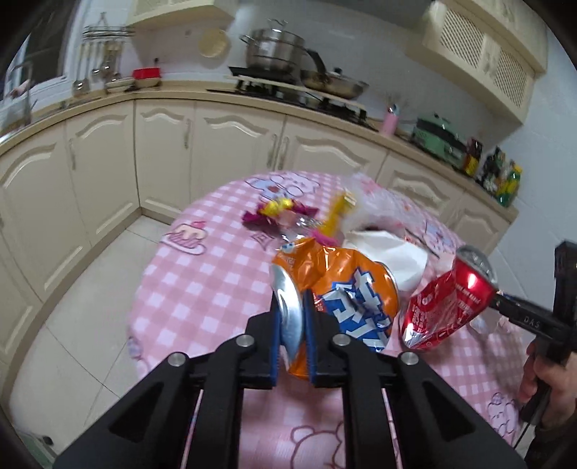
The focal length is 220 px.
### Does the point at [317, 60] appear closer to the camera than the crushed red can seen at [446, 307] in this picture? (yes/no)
no

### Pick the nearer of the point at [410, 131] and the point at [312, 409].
point at [312, 409]

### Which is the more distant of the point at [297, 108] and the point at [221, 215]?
point at [297, 108]

